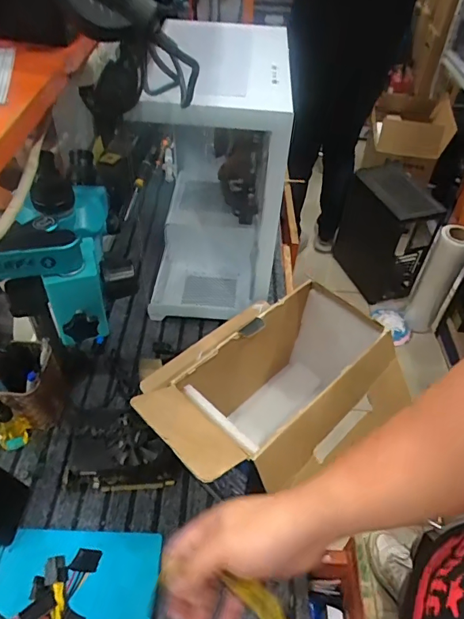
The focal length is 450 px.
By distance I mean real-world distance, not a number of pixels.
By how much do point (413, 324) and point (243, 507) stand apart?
174.6cm

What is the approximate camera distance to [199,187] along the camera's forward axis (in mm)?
924

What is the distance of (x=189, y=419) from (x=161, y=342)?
0.339 meters

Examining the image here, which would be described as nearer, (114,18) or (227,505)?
(114,18)

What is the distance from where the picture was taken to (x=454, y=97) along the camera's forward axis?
2.136 m

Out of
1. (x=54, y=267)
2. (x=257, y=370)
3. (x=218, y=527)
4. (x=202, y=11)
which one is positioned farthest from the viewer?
(x=202, y=11)

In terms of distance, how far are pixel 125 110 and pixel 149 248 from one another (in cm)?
51.9

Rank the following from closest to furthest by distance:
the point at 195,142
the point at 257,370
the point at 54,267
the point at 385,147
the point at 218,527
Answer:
the point at 218,527 < the point at 54,267 < the point at 257,370 < the point at 195,142 < the point at 385,147

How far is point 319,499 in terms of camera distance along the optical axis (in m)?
0.368

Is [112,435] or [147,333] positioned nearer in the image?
[112,435]

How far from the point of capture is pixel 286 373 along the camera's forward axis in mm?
737

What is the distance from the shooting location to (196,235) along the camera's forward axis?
874 mm

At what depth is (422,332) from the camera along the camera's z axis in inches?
75.73

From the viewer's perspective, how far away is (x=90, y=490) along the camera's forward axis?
0.630m

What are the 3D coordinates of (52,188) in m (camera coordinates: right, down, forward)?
(-0.219, -0.148, 0.552)

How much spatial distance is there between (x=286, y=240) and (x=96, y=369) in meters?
0.564

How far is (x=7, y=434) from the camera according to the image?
0.649 m

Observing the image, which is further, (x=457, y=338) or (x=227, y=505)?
(x=457, y=338)

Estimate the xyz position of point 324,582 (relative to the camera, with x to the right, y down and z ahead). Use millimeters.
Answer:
(133, 390, 645)

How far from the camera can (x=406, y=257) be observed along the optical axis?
192.8 centimetres

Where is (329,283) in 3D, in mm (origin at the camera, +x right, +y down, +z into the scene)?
(454, -119, 2101)

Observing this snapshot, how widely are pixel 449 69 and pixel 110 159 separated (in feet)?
5.780

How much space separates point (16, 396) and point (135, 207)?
1.964ft
